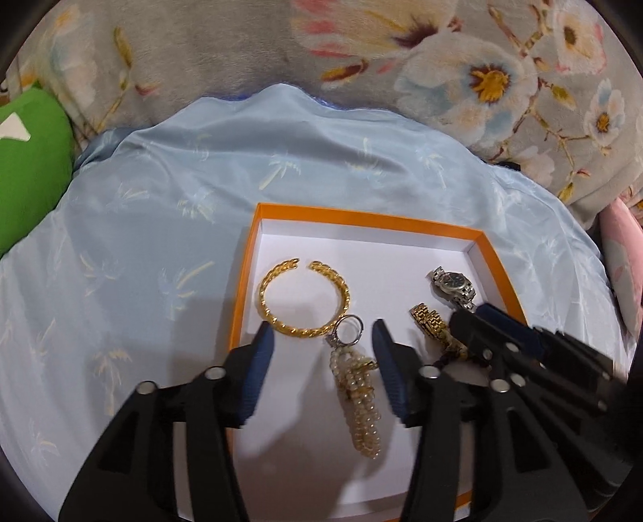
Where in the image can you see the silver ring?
(349, 330)

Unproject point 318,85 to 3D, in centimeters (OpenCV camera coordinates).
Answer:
(-0.3, -21.3, 24.7)

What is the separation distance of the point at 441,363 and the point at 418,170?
19.0 centimetres

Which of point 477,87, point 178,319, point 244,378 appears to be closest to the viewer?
point 244,378

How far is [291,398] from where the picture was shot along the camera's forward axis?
0.122 meters

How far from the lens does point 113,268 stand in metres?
0.144

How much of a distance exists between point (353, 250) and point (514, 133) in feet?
1.204

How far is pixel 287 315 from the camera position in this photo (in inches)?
6.01

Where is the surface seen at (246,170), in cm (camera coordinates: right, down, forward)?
(-7.4, -9.0, 22.6)

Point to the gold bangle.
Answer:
(303, 297)

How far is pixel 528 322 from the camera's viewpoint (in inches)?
6.84

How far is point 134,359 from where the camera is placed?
0.372ft

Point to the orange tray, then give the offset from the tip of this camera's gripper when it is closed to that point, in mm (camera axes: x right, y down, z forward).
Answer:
(493, 259), offset (156, -36, 54)

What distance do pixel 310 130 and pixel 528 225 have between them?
0.302m

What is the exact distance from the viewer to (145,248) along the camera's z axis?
16.5cm

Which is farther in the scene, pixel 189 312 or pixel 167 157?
pixel 167 157

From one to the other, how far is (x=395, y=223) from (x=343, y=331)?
0.315 ft

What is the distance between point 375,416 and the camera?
0.109 meters

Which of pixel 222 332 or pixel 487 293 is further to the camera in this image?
pixel 487 293

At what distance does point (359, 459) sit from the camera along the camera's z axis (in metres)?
0.102
